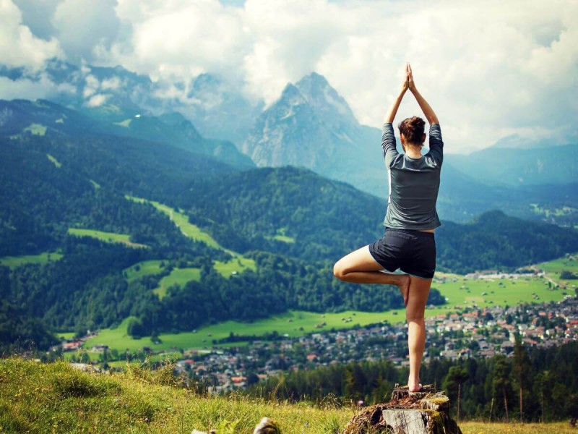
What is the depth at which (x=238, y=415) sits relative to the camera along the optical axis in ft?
26.4

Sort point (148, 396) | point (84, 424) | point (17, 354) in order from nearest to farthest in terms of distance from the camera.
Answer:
point (84, 424) → point (148, 396) → point (17, 354)

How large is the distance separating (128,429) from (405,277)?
4.04m

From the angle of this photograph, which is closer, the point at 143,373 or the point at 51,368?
the point at 51,368

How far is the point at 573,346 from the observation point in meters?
71.4

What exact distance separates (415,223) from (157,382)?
19.2 ft

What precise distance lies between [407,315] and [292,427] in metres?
2.17

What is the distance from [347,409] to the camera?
428 inches

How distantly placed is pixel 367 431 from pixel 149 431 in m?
2.69

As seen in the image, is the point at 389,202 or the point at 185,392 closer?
the point at 389,202

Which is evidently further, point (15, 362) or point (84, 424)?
point (15, 362)

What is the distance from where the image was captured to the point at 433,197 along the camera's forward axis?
743cm

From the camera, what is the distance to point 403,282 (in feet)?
25.4

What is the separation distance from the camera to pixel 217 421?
306 inches

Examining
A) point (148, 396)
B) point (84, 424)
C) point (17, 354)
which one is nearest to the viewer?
point (84, 424)

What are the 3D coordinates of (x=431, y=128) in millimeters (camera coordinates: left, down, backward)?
(-1918, -1190, -7910)

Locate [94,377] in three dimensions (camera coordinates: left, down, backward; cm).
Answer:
(301, 248, -909)

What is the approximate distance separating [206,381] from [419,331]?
18.2 ft

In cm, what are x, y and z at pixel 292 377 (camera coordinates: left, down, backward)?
(-45, 1815, -6644)

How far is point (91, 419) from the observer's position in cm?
760

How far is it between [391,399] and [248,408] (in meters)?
2.20

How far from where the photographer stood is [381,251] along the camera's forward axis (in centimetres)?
750

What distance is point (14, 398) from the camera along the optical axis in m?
7.81
